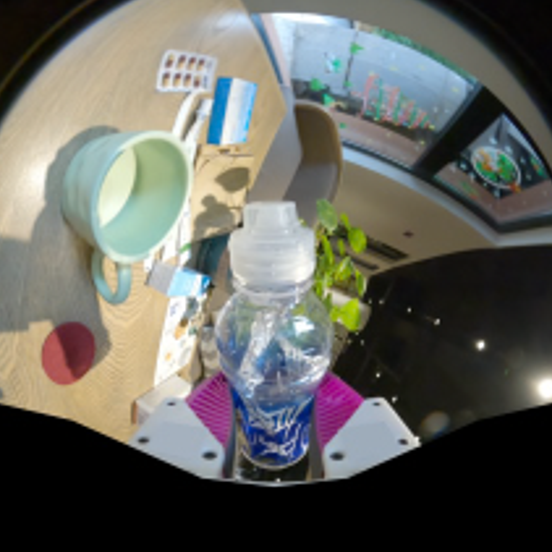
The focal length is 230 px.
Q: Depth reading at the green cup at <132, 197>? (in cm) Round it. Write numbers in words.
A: Eighteen centimetres.
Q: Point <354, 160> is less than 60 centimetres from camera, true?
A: No.
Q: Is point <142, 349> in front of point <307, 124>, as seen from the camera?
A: Yes.
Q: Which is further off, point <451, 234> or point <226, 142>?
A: Point <451, 234>.
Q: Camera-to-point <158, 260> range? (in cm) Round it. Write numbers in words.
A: Twenty-nine centimetres.
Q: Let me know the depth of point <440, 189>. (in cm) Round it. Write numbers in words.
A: One hundred thirty centimetres.
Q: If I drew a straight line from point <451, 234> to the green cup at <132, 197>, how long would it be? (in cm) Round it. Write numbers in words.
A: Two hundred forty-four centimetres.
